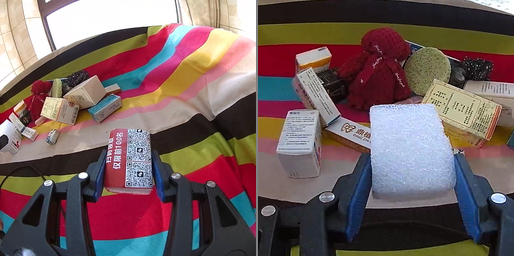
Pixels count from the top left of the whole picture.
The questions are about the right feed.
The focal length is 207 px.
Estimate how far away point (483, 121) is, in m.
0.228
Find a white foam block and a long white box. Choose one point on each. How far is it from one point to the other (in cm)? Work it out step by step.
White foam block: pixel (411, 148), depth ≈ 11.9 cm
Long white box: pixel (350, 135), depth ≈ 22.2 cm
Difference across the image ≈ 7.0 cm
Depth difference = 22.2 - 11.9 = 10.3 cm
Total distance = sqrt(difference across the image^2 + depth difference^2) = sqrt(7.0^2 + 10.3^2) = 12.5 cm
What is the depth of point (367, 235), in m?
0.145
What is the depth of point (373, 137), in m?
0.123
